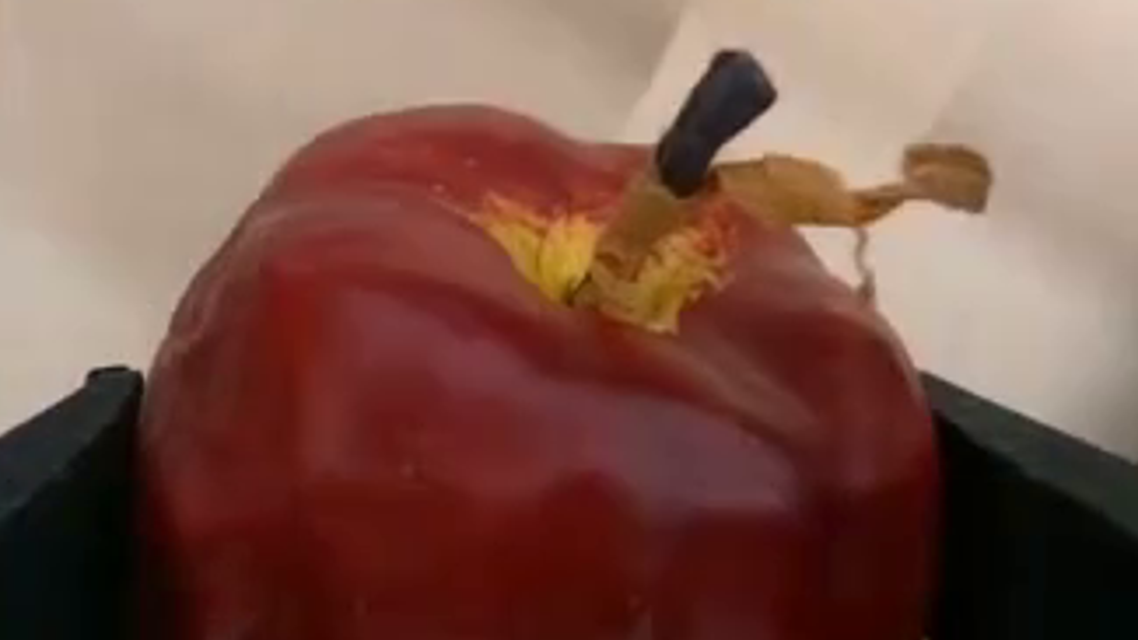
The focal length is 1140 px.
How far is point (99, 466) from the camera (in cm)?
8.8
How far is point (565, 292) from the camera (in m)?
0.09
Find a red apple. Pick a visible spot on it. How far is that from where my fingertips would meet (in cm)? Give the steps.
Where the fingertips would meet: pixel (533, 411), depth ≈ 10.9 cm
Red apple: pixel (530, 498), depth ≈ 7.3 cm
Ahead = object depth - fingertip depth = 7.3 - 10.9 = -3.6 cm
Right of the fingertips ≈ -0.4 cm
Down from the fingertips ≈ 0.0 cm
Total distance = √(ahead² + right² + down²) = √((-3.6)² + (-0.4)² + 0.0²) = 3.6 cm
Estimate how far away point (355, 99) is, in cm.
20.2
